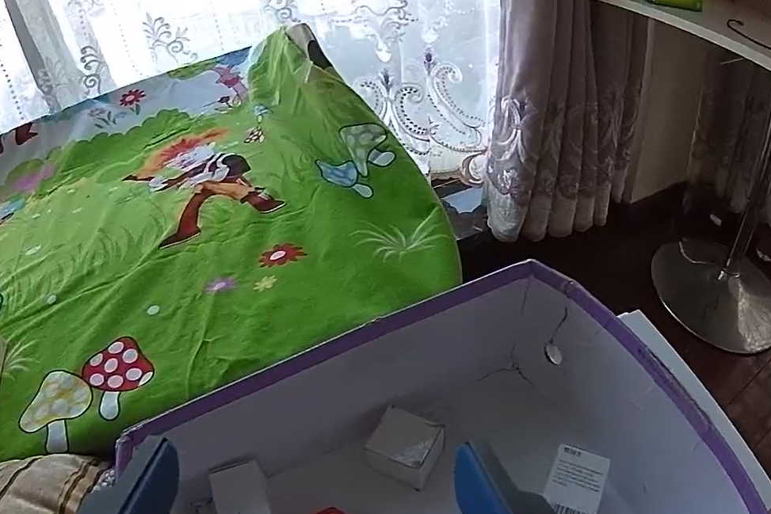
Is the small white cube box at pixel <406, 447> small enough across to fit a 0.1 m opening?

Yes

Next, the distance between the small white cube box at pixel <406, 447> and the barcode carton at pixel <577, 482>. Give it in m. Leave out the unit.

0.122

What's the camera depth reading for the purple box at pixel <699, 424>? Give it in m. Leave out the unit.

0.207

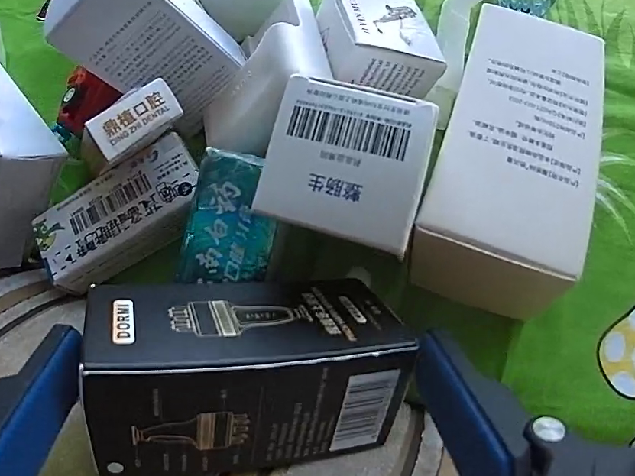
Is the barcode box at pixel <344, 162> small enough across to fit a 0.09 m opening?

Yes

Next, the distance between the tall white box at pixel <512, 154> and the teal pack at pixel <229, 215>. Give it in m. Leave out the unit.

0.089

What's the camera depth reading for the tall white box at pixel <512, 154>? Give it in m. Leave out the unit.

0.121

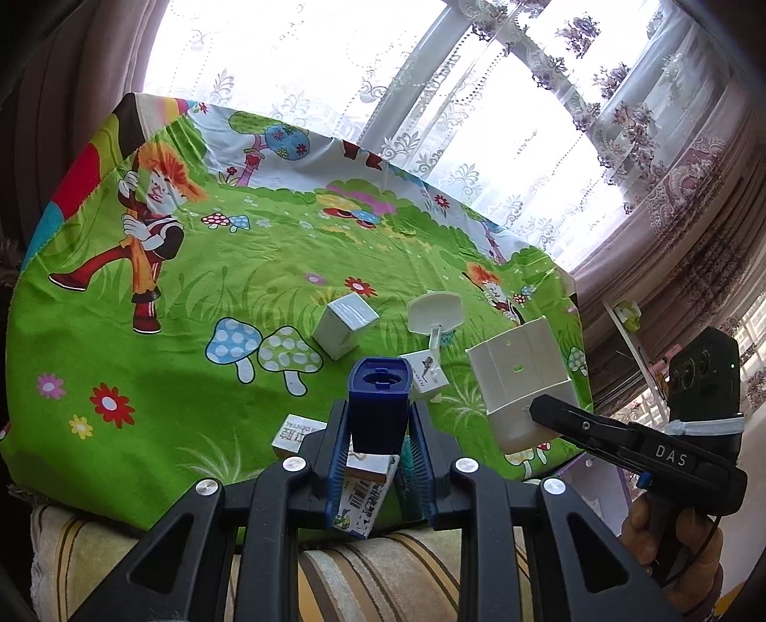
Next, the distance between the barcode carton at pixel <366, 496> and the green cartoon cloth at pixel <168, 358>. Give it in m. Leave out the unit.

0.178

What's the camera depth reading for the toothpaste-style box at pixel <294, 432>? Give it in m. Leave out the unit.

0.191

